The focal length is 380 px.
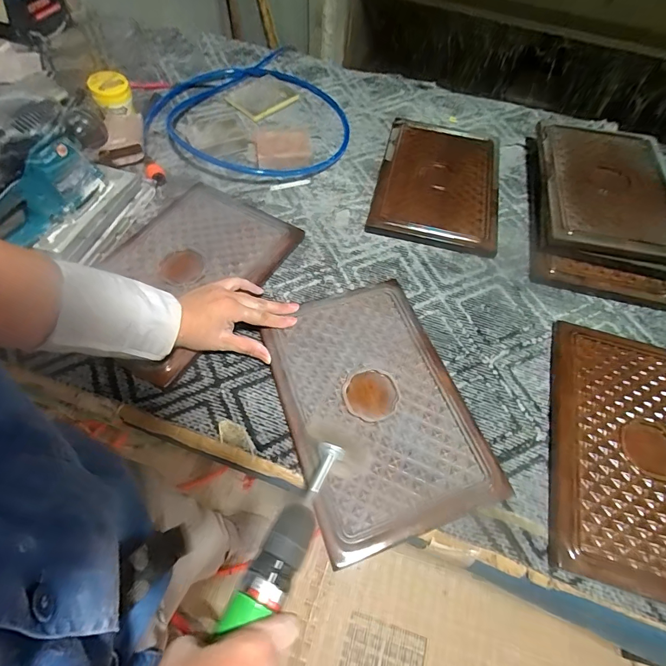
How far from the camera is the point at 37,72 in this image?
796 millimetres

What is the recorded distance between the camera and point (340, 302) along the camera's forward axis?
539 mm

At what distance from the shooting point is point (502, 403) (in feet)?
1.626

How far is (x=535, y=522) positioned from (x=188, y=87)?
3.302 ft

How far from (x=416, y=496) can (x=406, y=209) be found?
0.455 meters

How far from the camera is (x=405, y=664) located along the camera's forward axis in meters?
1.003

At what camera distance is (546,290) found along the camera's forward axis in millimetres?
591

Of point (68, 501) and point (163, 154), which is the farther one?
point (163, 154)

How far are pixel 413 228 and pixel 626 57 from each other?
1.662 metres

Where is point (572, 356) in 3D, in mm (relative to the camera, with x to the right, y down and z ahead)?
(319, 31, 511)

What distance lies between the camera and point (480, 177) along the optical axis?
686 millimetres

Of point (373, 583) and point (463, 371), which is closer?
point (463, 371)

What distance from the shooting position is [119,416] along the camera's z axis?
0.469 m

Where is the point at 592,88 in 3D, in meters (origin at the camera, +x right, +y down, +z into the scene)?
(1.225, -1.156, 1.809)

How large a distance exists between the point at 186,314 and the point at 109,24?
0.920 meters

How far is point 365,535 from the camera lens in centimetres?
38.8

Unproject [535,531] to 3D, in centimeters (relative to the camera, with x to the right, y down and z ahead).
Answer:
(21.8, 21.5, 41.3)

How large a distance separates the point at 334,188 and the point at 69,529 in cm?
62.1

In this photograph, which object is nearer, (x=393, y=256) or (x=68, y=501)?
(x=68, y=501)

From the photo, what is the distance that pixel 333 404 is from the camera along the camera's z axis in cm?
45.8

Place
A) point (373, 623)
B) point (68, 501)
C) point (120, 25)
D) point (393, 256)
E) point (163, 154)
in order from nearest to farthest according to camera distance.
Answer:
point (68, 501), point (393, 256), point (163, 154), point (120, 25), point (373, 623)

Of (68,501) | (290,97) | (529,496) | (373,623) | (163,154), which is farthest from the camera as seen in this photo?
(373,623)

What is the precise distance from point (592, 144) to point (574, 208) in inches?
6.88
